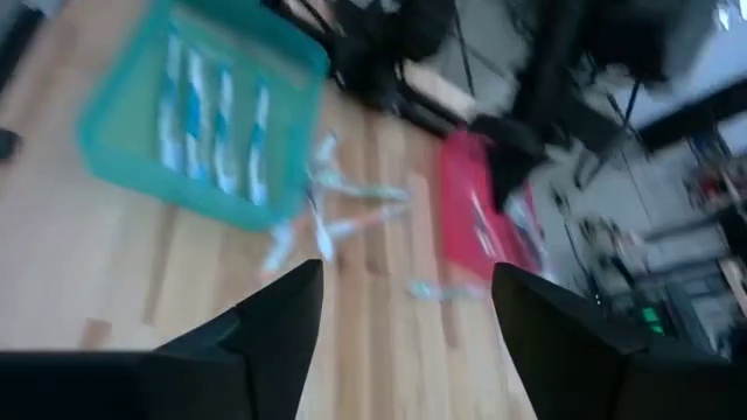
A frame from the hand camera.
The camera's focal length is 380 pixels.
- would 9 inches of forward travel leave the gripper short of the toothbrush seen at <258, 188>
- Yep
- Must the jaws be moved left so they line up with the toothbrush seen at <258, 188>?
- Yep
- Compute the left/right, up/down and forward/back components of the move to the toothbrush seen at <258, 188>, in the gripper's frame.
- 5.3 inches left, then 2.5 inches down, then 11.5 inches forward
